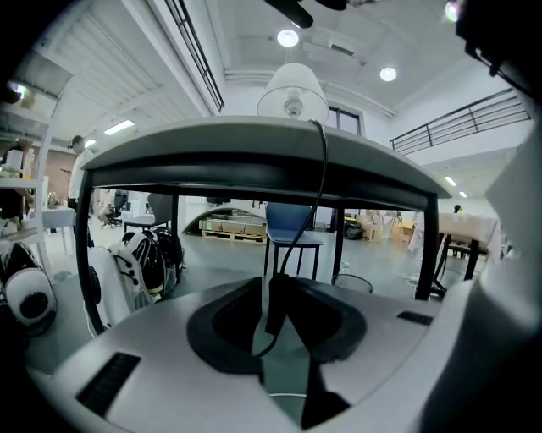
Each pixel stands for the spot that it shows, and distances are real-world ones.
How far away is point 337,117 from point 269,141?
17.646 ft

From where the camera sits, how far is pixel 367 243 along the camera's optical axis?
2601 millimetres

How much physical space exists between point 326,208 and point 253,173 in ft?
12.998

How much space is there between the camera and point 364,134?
346.2 centimetres

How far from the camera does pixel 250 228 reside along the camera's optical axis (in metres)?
2.112

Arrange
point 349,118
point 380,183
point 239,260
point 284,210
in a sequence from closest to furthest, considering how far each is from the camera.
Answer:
point 380,183 < point 284,210 < point 239,260 < point 349,118

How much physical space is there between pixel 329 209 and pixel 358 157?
3998 millimetres

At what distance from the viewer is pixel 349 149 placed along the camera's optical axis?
0.129 m

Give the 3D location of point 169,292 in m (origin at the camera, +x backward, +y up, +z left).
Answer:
(-0.664, -0.533, 0.716)

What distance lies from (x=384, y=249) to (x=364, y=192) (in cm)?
305.5

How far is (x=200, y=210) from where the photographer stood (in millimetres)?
2734

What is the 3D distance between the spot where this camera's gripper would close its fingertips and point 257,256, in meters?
1.526

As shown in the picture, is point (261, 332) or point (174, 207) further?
point (174, 207)

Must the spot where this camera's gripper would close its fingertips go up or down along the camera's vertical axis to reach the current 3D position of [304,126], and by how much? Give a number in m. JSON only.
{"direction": "up", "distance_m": 0.145}

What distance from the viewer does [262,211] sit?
7.242ft

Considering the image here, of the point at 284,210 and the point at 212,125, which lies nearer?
the point at 212,125

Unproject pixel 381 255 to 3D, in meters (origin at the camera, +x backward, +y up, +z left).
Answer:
(-1.809, -0.714, -1.895)

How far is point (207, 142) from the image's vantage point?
5.19 inches

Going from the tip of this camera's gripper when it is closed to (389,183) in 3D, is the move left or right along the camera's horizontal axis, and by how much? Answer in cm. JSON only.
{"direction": "right", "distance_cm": 18.3}

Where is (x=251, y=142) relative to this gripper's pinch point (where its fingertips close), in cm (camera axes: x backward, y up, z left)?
(-2.2, 13.6, 3.2)

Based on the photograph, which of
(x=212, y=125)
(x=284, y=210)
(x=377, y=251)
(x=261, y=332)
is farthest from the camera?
(x=377, y=251)

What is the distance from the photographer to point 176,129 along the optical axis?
11.2 centimetres

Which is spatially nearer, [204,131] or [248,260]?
[204,131]

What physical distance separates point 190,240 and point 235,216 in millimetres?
852

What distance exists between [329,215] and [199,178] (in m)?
4.055

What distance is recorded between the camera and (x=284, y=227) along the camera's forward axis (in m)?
1.171

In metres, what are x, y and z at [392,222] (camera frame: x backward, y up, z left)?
(-2.926, -0.219, -3.439)
